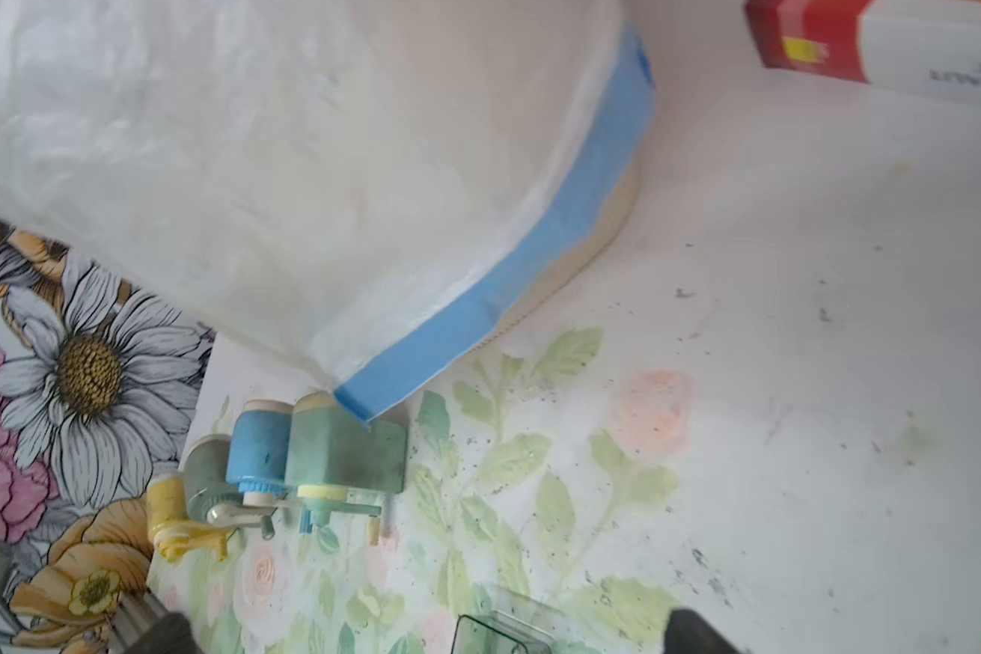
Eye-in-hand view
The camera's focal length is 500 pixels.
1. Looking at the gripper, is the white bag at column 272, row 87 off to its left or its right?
Left
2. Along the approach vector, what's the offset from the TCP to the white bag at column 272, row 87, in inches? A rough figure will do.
4 in
